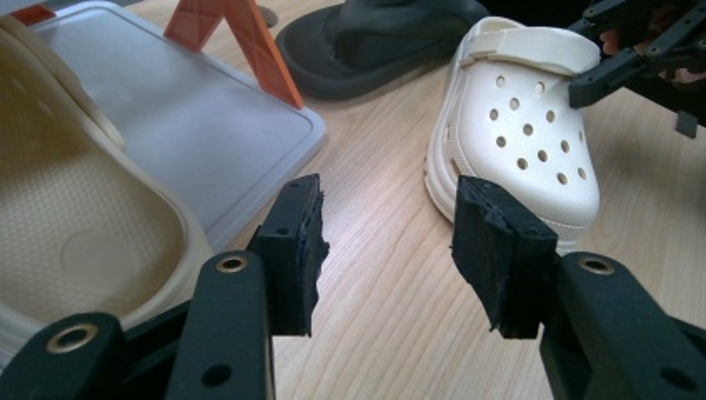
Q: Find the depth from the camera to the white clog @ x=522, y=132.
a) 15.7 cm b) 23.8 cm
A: b
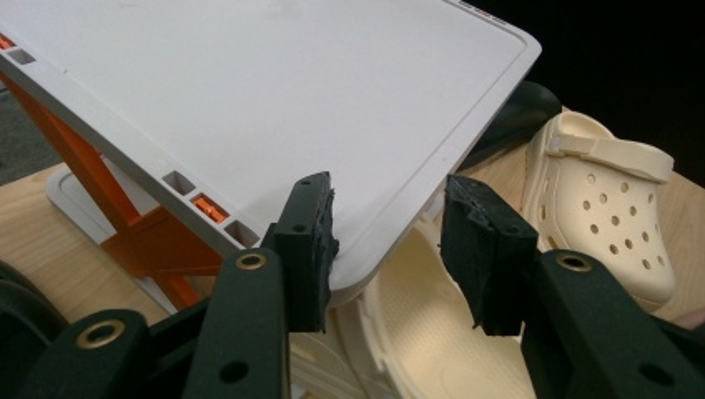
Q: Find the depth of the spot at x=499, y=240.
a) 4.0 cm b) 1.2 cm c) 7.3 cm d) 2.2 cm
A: c
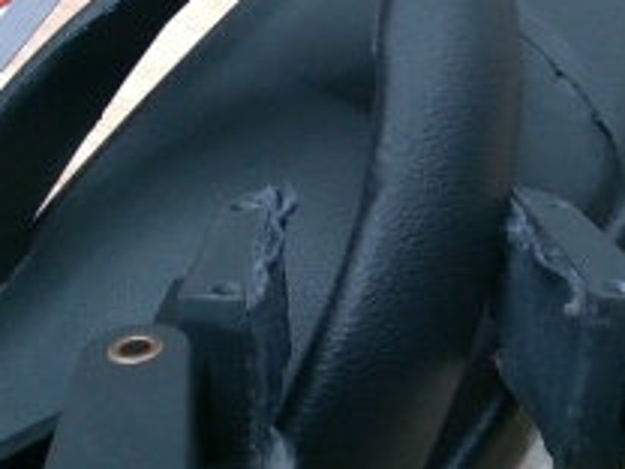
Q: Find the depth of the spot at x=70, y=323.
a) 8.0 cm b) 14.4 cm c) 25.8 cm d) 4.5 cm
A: b
